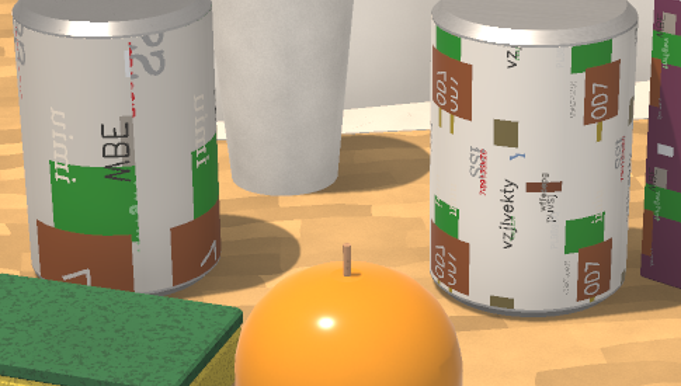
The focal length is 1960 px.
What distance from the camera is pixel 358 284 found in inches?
23.37

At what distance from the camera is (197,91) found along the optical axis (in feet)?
2.351

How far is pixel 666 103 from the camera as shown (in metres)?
0.717

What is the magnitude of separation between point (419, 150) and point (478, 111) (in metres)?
0.183

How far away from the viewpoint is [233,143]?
32.59 inches

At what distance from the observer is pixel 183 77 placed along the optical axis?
27.87 inches

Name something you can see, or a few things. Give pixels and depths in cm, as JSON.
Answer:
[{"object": "sponge", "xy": [90, 357], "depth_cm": 63.8}]

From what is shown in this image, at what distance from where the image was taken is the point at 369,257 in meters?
0.768

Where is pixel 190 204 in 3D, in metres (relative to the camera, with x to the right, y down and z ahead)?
(-0.056, 0.004, 0.728)

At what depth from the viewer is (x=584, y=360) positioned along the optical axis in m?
0.687

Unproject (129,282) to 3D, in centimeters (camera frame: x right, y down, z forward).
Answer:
(-7.8, 3.3, 72.7)

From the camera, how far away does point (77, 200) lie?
71.6cm
